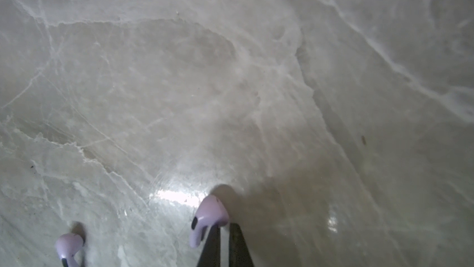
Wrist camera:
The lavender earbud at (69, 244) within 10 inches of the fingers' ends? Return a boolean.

true

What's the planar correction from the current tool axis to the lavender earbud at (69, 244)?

left: 4.0 inches and down: 1.3 inches

